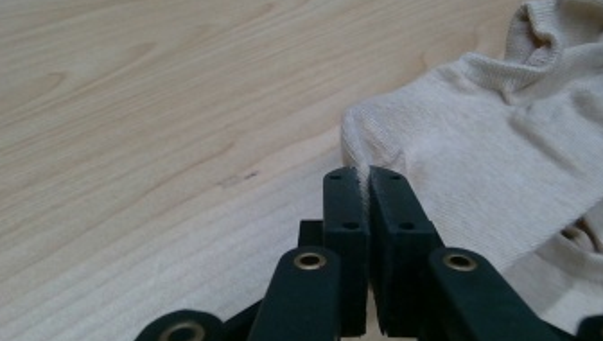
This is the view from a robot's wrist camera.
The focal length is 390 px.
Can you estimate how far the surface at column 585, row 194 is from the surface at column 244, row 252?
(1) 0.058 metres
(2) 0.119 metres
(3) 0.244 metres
(2)
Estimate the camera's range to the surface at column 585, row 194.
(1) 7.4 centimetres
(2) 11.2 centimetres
(2)
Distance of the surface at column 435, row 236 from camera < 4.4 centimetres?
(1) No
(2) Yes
(1)
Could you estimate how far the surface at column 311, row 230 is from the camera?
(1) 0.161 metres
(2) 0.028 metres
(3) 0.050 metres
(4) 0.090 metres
(4)
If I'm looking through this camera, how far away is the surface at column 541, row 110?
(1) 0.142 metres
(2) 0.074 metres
(1)
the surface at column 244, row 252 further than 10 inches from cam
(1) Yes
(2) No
(2)
